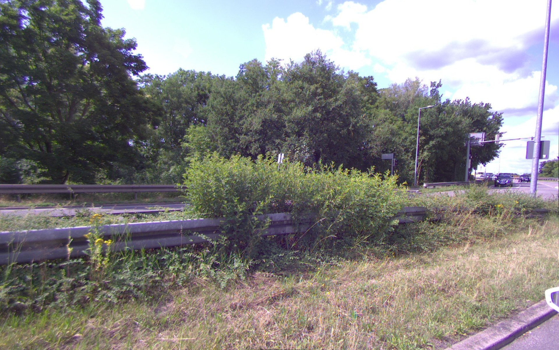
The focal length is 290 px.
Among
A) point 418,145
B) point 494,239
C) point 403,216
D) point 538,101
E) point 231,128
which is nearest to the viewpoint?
point 403,216

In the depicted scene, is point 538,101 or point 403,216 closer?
point 403,216

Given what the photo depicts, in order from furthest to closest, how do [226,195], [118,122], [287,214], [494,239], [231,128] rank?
1. [231,128]
2. [118,122]
3. [494,239]
4. [287,214]
5. [226,195]

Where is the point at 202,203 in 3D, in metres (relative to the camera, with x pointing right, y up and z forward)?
(-0.99, -0.31, 3.58)

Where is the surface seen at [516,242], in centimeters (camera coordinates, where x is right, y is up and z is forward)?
(465, -125, 569)

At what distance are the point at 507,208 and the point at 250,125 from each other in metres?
16.9

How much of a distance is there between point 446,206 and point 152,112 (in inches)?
597

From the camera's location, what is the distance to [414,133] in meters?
36.2

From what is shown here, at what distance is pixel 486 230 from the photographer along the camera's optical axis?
20.0 feet

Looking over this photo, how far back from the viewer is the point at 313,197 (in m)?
4.29

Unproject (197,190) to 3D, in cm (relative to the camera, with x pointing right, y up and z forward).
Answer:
(-105, -16, 357)

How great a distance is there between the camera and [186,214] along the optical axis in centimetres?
382

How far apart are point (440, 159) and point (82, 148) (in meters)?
43.9

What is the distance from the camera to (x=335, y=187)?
5102 millimetres

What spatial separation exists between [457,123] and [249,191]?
1808 inches

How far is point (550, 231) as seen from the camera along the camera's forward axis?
7.07m

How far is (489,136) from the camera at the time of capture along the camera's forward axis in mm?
41702

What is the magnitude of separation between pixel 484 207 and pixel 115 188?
1342cm

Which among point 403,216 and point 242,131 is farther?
point 242,131

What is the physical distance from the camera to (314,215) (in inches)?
170

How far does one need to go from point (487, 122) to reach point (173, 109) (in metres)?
46.2

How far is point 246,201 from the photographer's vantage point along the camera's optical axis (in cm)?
366
